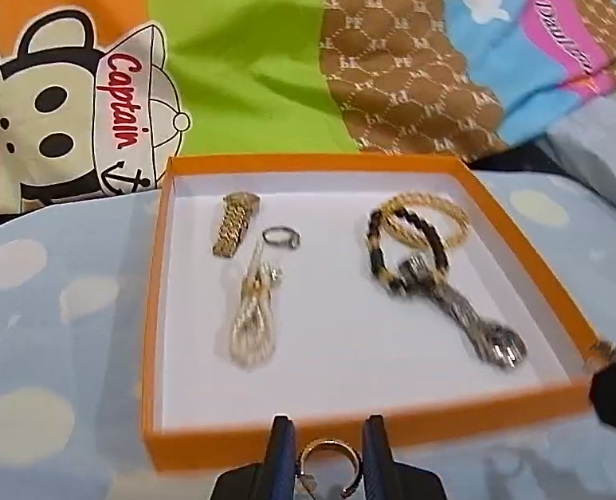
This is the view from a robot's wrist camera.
Which of the spot at pixel (359,309) and the spot at pixel (213,162) is the camera farther from?
the spot at pixel (213,162)
I'd like the distance from the camera to the spot at pixel (501,101). Roughly is fine. Say it as you would aloud.
forty-one centimetres
Need depth of the spot at pixel (277,32) from the camera. Roughly is fine. Say it as you would aloud.
thirty-nine centimetres
